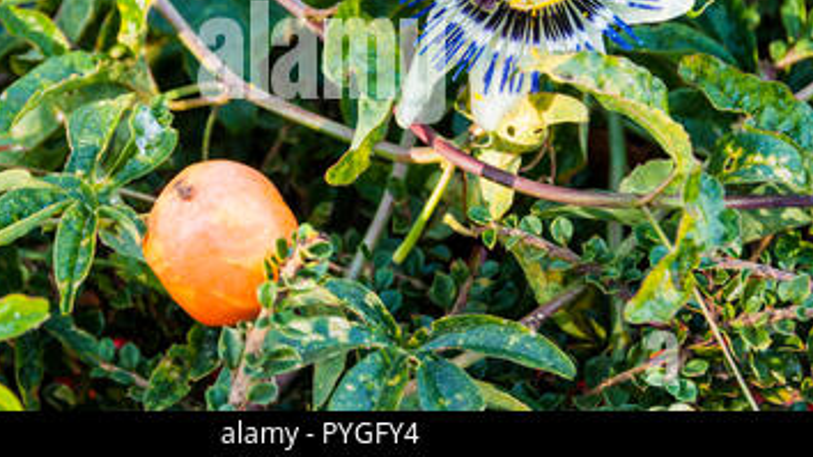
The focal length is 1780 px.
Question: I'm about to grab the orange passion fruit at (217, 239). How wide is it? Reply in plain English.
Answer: Around 4.2 cm across.

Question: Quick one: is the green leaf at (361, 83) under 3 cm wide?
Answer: yes

